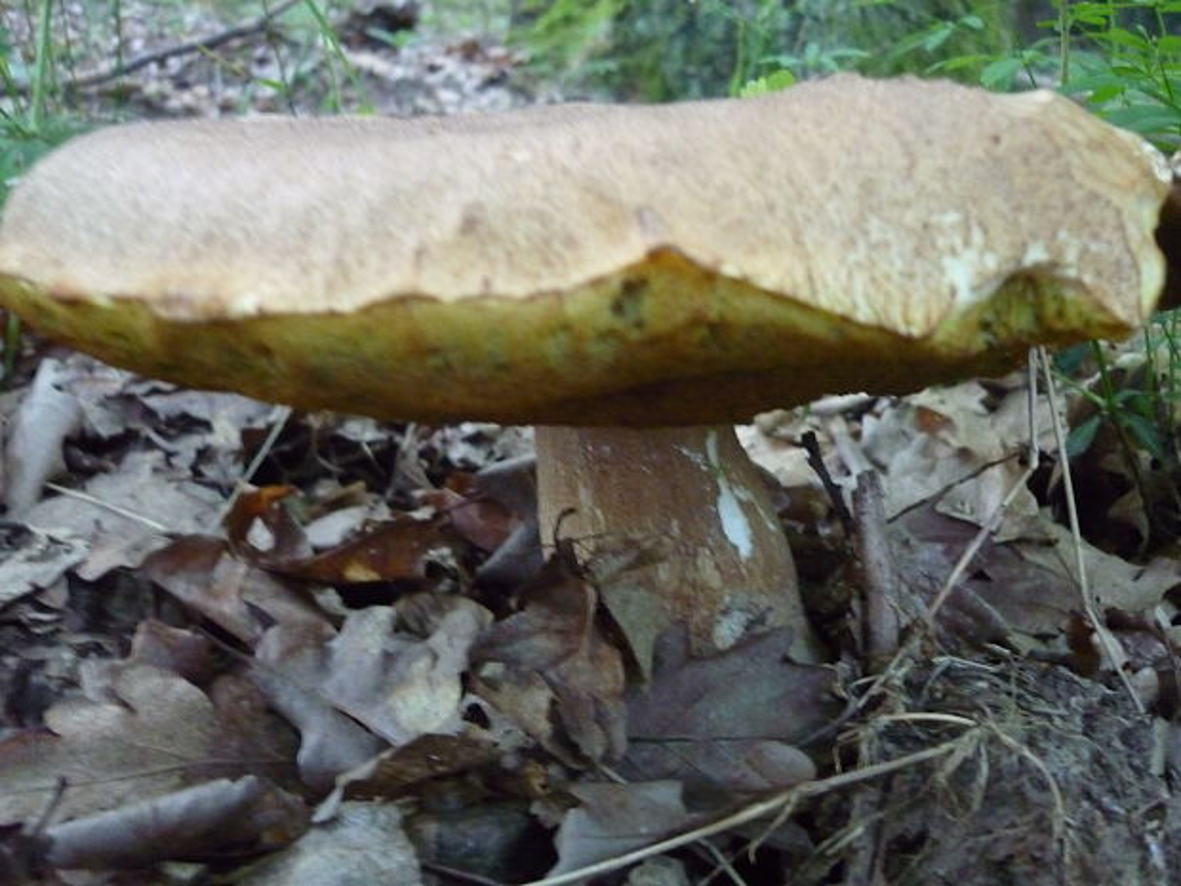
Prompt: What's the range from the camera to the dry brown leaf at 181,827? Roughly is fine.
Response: 32 cm

